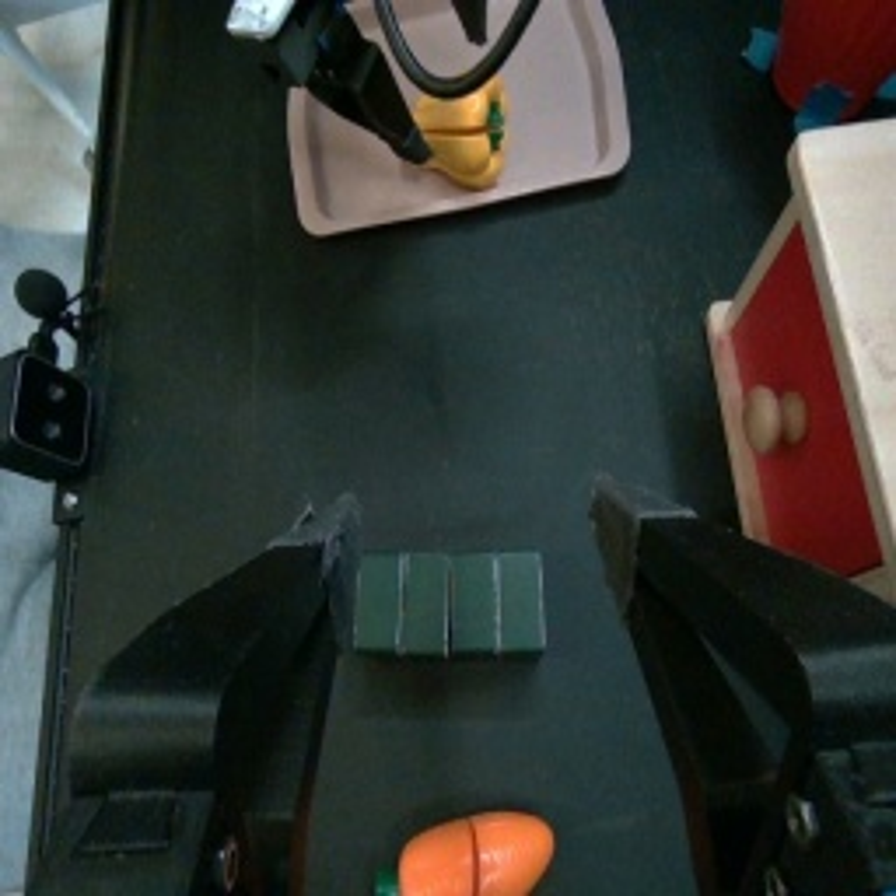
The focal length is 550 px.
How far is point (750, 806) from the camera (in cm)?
9.9
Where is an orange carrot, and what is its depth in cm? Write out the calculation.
Pixel: (474, 855)
Opposite edges: (400, 852), (554, 852)
Size in the image = 554 - 400 = 154 px
Real size ≈ 6.6 cm
Distance from the camera = focal length × real size / size in the image = 550 × 6.6 / 154 = 23.6 cm
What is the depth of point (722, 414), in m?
0.307
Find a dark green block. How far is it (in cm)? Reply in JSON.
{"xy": [456, 603], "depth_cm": 25.2}
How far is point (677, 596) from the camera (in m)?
0.103
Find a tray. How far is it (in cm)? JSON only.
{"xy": [351, 183], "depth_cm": 36.9}
